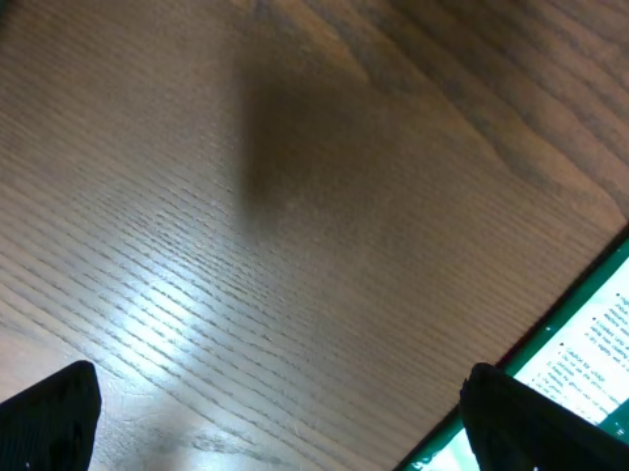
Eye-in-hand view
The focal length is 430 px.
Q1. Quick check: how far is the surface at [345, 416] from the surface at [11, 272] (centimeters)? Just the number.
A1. 17.4

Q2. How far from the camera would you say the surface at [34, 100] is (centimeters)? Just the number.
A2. 17.3

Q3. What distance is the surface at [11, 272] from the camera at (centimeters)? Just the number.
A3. 18.4

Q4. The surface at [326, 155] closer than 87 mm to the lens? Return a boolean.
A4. False

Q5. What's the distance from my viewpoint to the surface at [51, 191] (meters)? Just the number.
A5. 0.180

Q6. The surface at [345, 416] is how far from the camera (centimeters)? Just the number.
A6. 21.2

